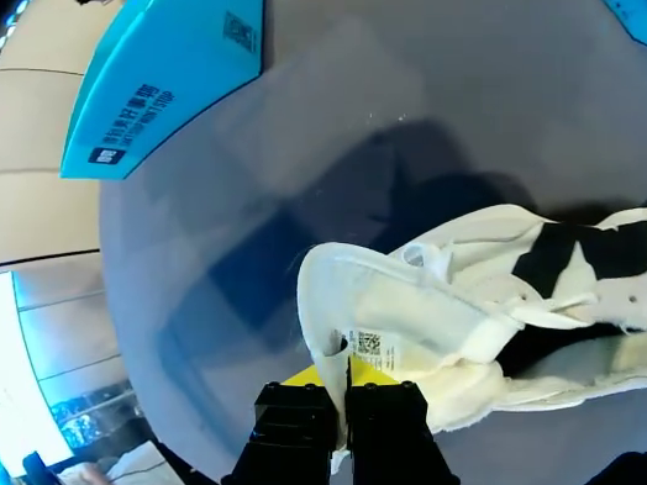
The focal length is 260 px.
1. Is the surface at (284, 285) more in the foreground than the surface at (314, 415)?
no
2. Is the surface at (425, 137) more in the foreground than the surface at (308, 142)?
yes
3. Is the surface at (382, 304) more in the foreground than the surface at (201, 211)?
yes
